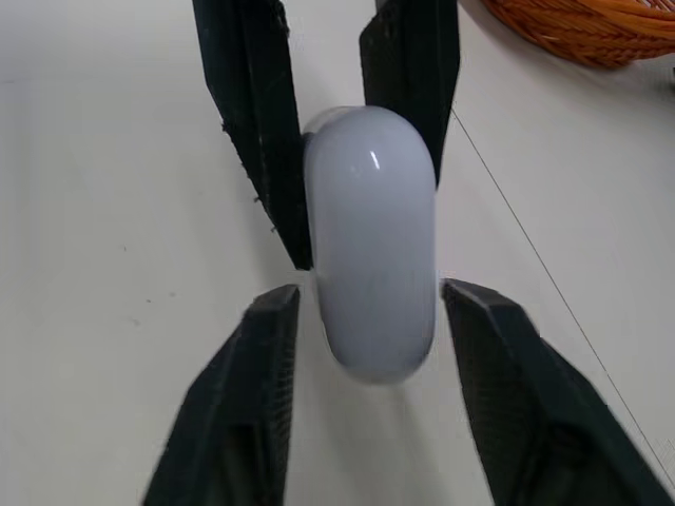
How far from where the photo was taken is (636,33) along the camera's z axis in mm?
306

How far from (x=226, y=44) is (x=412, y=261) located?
57 mm

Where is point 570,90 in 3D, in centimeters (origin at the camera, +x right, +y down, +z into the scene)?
(19.2, -13.5, 33.6)

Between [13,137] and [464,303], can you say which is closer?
[464,303]

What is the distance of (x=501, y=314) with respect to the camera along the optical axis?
0.238 feet

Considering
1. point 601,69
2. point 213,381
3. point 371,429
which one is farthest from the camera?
point 601,69

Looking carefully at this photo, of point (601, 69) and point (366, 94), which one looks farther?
point (601, 69)

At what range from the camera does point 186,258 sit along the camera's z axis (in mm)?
166

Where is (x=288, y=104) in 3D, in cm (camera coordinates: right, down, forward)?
(-1.1, -3.1, 8.6)

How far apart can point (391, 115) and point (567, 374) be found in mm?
53

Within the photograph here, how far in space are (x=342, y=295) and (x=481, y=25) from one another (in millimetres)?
363

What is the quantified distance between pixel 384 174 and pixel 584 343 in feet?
0.614

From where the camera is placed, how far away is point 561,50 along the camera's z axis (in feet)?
1.175

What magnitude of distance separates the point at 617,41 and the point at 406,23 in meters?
0.339

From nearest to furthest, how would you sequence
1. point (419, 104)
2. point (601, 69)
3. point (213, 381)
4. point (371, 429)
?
point (213, 381) < point (419, 104) < point (371, 429) < point (601, 69)

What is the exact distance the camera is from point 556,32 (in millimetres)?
338

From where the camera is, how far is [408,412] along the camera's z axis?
149 millimetres

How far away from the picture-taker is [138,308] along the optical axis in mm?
152

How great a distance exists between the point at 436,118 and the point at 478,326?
0.155 feet

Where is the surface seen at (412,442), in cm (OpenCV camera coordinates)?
(2.6, 6.7, 14.4)

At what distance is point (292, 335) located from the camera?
0.072 m

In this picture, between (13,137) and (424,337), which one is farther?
(13,137)

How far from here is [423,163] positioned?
0.076m
